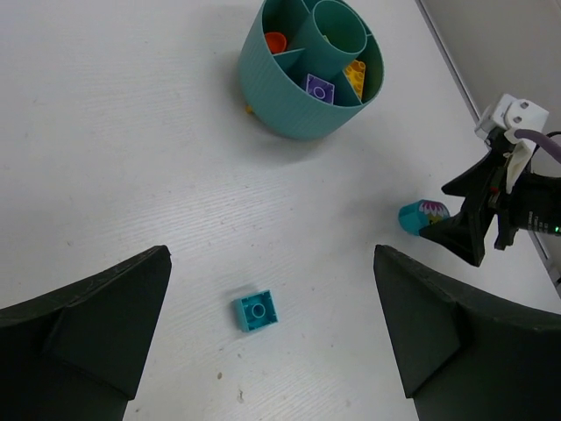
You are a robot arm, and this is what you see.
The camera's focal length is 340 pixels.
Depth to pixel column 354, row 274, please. 40.3 cm or so.
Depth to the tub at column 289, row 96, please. 32.7 cm or so.
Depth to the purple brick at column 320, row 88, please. 34.8 cm or so.
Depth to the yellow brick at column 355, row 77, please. 38.7 cm or so.
